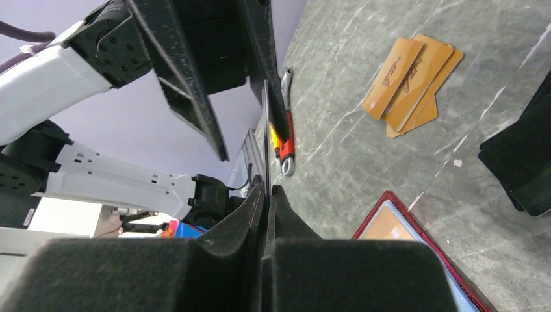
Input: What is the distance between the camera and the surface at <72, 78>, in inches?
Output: 10.8 in
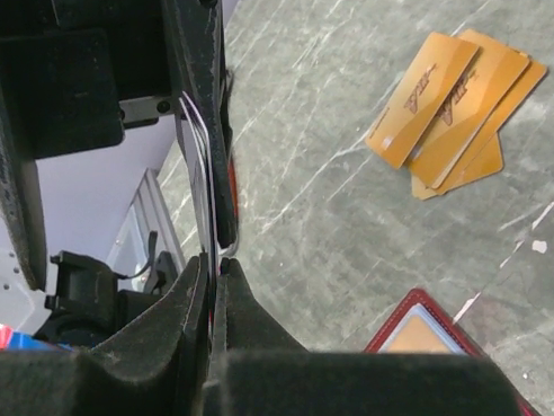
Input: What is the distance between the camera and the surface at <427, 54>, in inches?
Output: 13.0 in
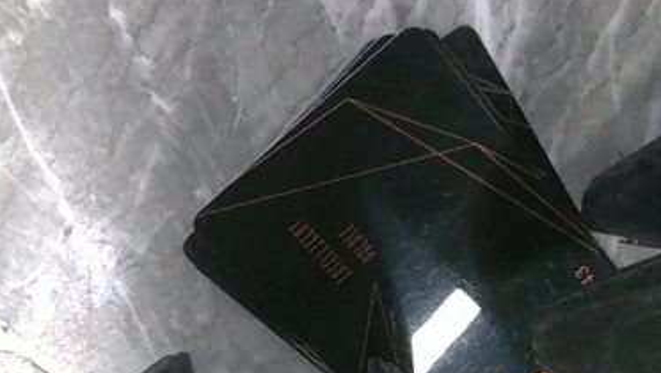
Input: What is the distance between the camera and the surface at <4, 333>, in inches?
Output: 5.8 in
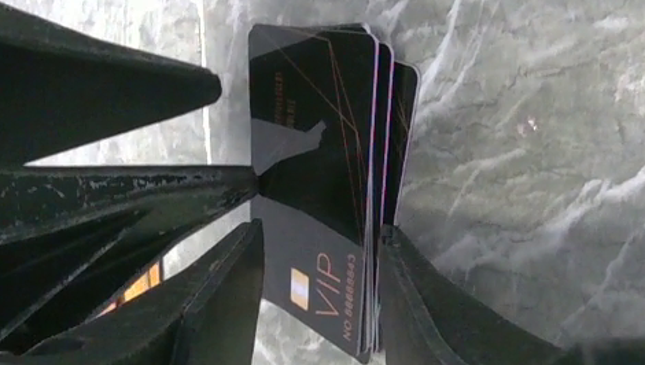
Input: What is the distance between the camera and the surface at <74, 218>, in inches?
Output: 5.2 in
